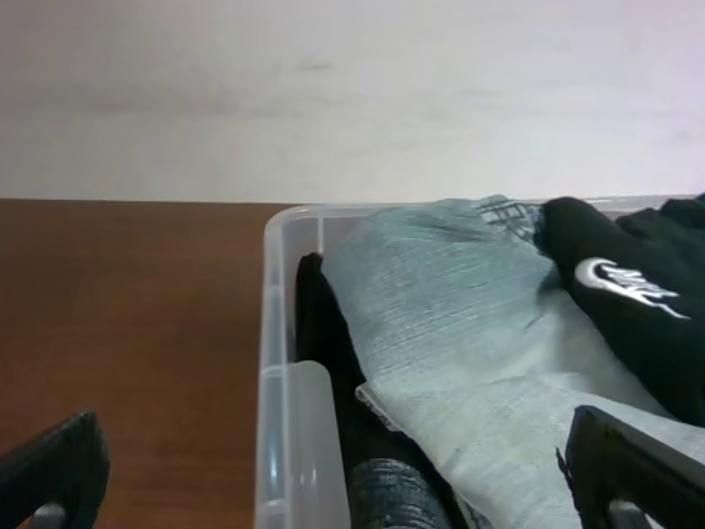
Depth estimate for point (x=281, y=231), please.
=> 25.6 cm
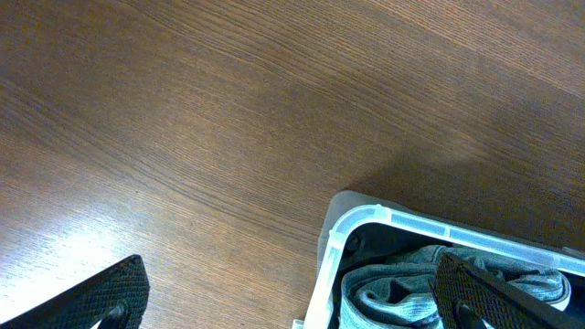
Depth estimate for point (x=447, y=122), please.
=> 32.3 cm
